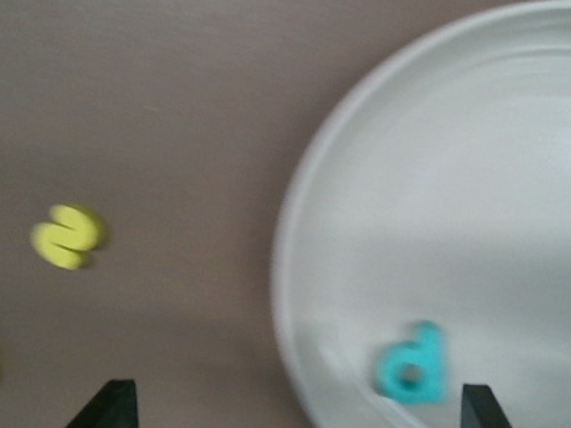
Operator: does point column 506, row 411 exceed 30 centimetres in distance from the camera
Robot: no
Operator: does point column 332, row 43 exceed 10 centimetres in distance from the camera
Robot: yes
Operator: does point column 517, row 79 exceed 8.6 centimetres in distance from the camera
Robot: yes
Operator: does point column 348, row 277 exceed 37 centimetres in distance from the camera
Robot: no
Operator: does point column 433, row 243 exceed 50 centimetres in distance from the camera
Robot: no
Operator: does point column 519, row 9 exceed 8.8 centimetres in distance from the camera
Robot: yes
